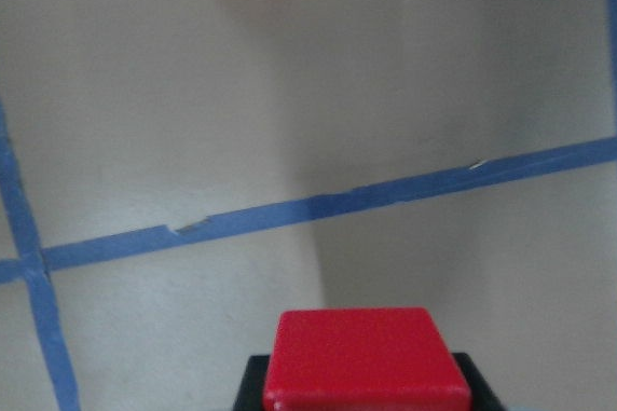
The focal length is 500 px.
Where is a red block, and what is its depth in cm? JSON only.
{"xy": [365, 383], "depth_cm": 12.0}
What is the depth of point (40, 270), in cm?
19.8
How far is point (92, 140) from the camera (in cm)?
19.0
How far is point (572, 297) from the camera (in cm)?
21.5
